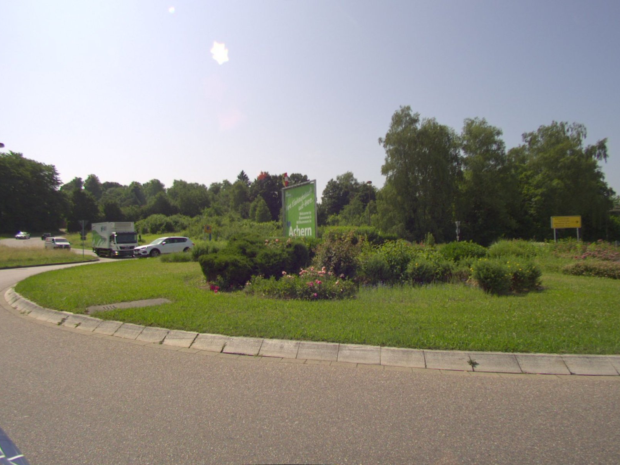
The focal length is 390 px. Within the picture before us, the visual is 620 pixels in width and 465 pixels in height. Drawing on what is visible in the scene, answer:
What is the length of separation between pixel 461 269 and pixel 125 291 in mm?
7976

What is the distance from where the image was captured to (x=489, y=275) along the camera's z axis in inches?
339

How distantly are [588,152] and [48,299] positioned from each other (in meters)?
83.4

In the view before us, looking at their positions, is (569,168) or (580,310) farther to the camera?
(569,168)

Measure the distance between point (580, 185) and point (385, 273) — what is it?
67.6 meters

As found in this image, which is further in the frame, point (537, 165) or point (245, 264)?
point (537, 165)

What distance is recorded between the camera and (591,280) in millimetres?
10781

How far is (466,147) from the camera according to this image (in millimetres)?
55062

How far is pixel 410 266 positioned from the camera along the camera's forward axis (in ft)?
32.3

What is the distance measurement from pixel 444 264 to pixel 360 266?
2183mm

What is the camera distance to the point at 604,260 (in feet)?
41.4

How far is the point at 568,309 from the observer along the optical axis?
23.2 ft

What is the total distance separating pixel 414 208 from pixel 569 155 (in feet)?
111

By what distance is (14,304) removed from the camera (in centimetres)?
829

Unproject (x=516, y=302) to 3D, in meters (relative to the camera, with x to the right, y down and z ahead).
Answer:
(3.88, 1.28, 7.50)

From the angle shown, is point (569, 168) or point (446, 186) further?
point (569, 168)

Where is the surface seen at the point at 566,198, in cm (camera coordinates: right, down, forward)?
(4070, -521, 6374)

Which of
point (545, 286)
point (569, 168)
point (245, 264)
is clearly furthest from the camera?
point (569, 168)

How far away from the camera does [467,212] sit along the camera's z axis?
53.4 metres

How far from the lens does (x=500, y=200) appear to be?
52.3 metres

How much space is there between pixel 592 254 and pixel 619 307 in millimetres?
8023

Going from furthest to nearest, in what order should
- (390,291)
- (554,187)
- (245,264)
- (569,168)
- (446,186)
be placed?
1. (569,168)
2. (554,187)
3. (446,186)
4. (245,264)
5. (390,291)

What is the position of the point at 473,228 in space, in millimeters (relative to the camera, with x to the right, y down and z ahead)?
(22951, -614, 55583)
